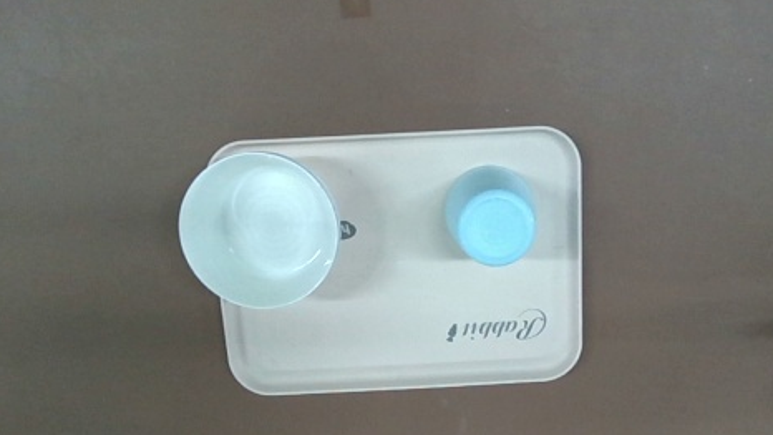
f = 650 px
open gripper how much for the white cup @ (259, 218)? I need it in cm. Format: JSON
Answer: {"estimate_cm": 11.8}
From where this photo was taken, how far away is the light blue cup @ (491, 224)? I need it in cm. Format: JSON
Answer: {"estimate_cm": 45.2}
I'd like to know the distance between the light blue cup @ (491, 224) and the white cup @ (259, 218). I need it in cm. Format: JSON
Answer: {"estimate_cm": 19.5}
